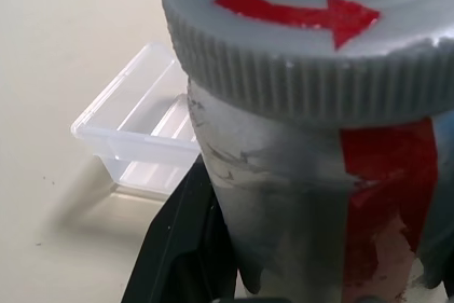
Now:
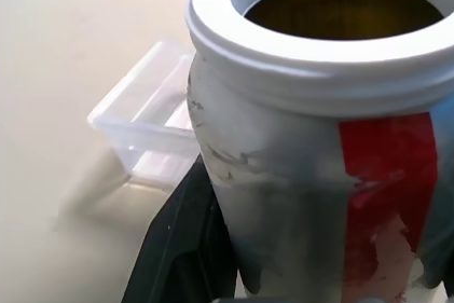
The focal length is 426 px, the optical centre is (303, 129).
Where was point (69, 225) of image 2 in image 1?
[55, 237]
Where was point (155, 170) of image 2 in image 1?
[143, 180]
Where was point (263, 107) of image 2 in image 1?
moved
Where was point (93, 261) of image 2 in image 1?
[80, 275]
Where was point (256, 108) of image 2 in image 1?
moved
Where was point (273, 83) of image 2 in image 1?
moved
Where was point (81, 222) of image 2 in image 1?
[67, 234]
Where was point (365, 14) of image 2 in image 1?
moved
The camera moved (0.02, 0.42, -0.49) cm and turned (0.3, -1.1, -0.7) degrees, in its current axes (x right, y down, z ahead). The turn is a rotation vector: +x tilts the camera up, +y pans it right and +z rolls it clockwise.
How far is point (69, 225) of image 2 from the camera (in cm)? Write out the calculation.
In image 1: (55, 237)
Lens distortion: too large to triangulate
Estimated depth ≈ 21.8 cm
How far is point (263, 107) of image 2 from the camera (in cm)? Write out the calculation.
In image 1: it moved, so can't triangulate
Estimated depth ≈ 6.5 cm
